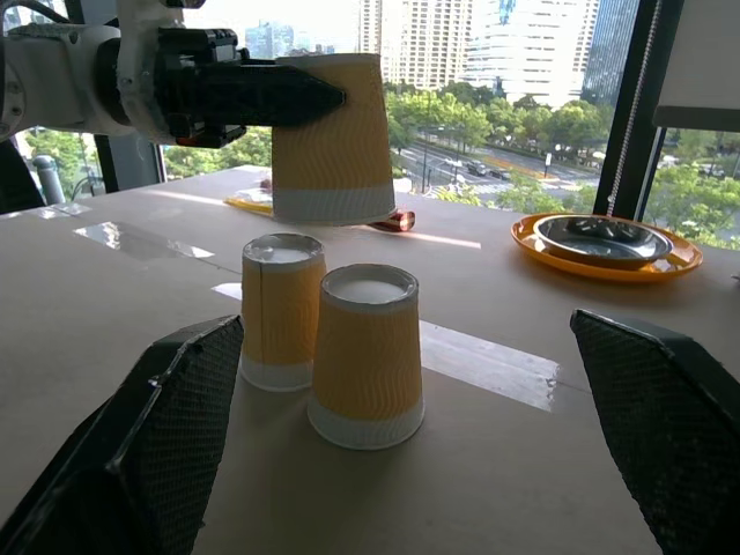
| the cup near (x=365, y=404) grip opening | 5.9cm |
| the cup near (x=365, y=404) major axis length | 10.3cm |
